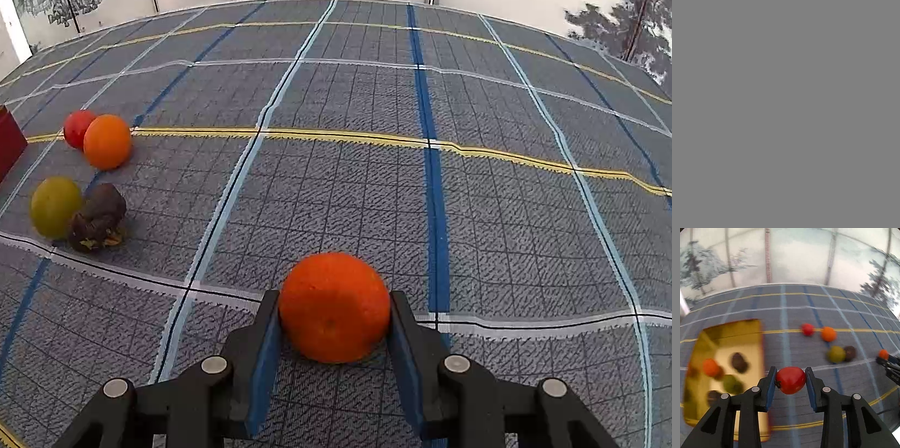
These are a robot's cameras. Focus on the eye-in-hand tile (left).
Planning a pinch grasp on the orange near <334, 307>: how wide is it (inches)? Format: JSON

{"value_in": 1.4}

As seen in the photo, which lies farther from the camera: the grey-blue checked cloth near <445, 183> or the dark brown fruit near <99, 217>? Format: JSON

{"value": "grey-blue checked cloth"}

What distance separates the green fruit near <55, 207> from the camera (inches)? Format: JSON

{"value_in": 5.3}

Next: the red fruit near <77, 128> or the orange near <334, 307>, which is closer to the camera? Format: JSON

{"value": "orange"}

